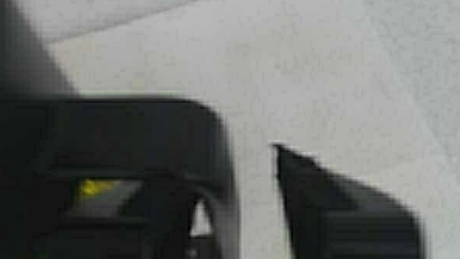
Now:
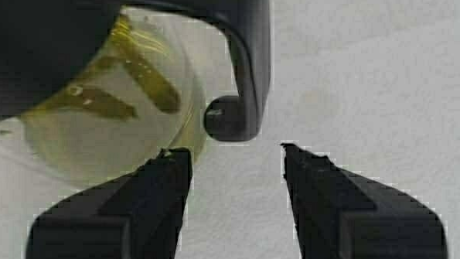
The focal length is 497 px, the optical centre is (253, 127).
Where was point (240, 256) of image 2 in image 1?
out of view
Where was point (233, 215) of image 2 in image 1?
out of view
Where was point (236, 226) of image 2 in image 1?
out of view
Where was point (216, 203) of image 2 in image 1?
out of view
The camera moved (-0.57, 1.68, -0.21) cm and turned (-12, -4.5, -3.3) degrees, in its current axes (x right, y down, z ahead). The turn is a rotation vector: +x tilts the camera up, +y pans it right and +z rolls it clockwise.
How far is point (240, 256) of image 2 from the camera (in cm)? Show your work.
In image 1: out of view, so can't triangulate
Estimated depth ≈ 22.4 cm
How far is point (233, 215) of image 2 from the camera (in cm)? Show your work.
In image 1: out of view, so can't triangulate
Estimated depth ≈ 22.7 cm
